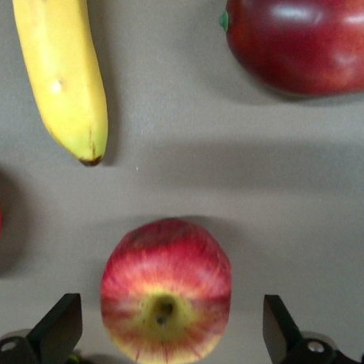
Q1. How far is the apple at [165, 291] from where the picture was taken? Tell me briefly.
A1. The apple at [165, 291] is at a depth of 139 millimetres.

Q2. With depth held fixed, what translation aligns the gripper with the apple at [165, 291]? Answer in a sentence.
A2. Centering the claw on the apple at [165, 291] means moving it 1 millimetre left and 21 millimetres up.

